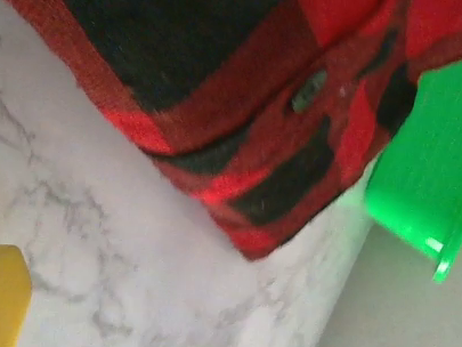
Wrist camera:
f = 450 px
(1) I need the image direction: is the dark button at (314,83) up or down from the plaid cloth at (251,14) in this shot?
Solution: Down
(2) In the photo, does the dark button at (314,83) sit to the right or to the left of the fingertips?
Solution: Right
